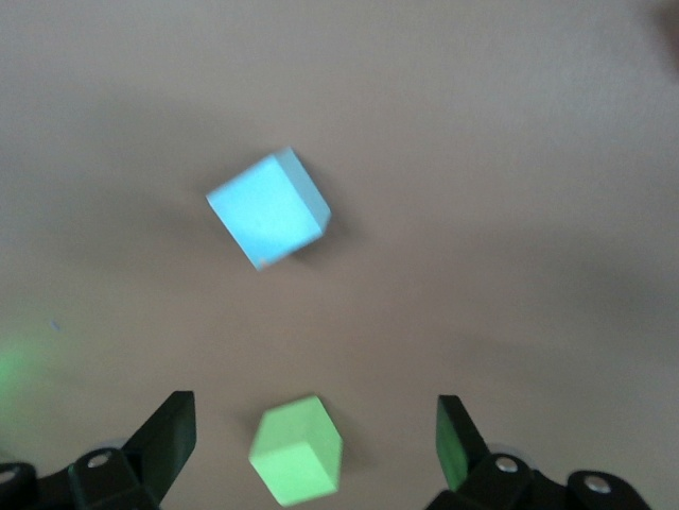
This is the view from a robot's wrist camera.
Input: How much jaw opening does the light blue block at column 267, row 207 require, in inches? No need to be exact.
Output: Close to 3 inches.
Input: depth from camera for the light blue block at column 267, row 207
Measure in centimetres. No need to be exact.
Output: Somewhere near 28 centimetres.
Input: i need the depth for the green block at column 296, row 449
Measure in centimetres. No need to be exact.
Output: Maybe 35 centimetres.
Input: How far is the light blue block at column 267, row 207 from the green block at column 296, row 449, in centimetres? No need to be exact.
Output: Around 21 centimetres.
